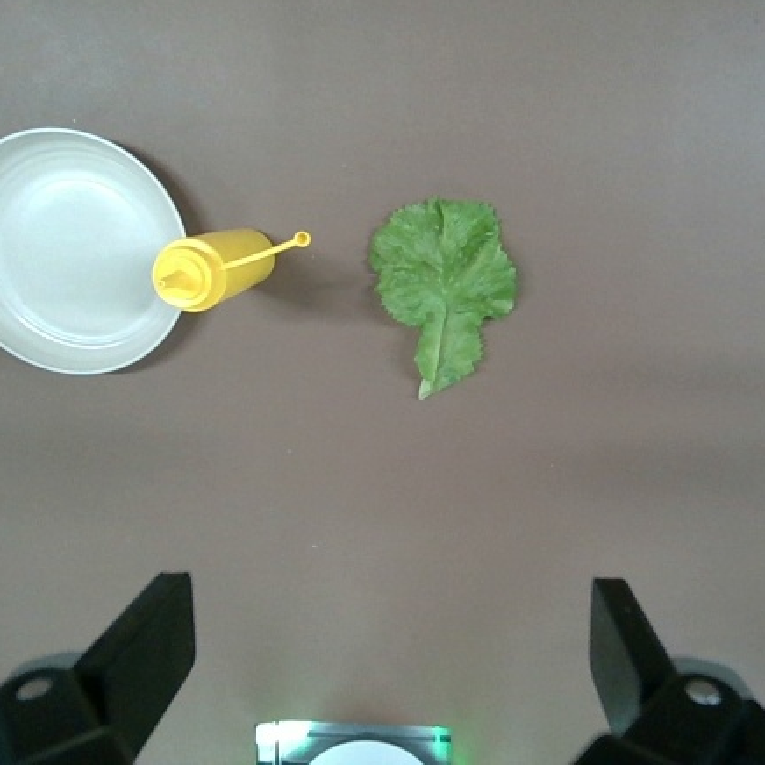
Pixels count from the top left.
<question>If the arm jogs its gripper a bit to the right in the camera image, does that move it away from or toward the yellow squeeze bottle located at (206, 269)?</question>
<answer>away from</answer>
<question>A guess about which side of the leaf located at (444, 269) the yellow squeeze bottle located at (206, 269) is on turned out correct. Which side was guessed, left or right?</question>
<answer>left</answer>
